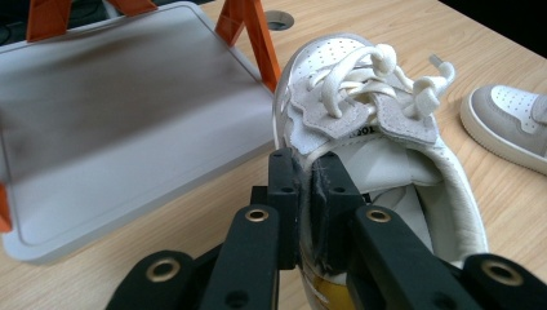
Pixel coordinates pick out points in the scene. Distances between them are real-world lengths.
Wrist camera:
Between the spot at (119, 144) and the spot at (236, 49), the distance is 16.1 cm.
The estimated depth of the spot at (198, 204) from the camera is 22.1 cm.
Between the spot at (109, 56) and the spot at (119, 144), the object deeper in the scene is the spot at (109, 56).
